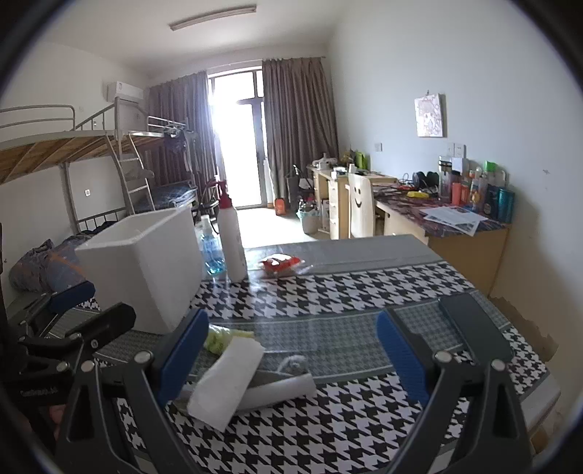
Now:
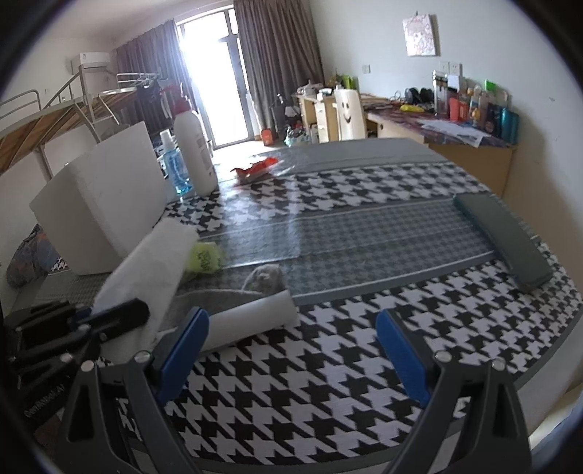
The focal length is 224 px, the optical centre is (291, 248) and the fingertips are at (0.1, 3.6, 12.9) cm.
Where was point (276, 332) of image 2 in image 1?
[300, 400]
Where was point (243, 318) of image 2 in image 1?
[278, 389]
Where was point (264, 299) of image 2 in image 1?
[293, 378]
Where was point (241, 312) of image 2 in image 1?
[277, 386]
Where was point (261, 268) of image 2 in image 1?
[293, 359]
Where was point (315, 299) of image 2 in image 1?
[327, 380]
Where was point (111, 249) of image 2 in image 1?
[160, 319]
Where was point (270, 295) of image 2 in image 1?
[297, 376]
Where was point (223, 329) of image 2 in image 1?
[266, 396]
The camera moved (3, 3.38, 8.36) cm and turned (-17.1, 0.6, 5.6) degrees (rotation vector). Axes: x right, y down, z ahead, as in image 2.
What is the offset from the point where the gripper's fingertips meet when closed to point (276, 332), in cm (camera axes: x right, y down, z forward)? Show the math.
Match in image 1: (300, 400)
Lens distortion: too large to triangulate
Depth by eye ≈ 14.7 cm
Right of the camera ≈ -1.0 cm
Down from the camera ≈ 5.8 cm
Offset = (right, down, depth) - fingertips = (-1.0, 5.8, 14.7) - (0.1, 3.6, 12.9) = (-1.1, 2.2, 1.8) cm
Between the fingers? no
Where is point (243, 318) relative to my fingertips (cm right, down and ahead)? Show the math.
Match in image 1: (278, 389)
Lens distortion: too large to triangulate
Depth by eye ≈ 13.8 cm
Right of the camera ≈ -3.1 cm
Down from the camera ≈ 4.5 cm
Offset = (right, down, depth) - fingertips = (-3.1, 4.5, 13.8) - (0.1, 3.6, 12.9) = (-3.2, 0.9, 0.9) cm
Between the fingers? maybe
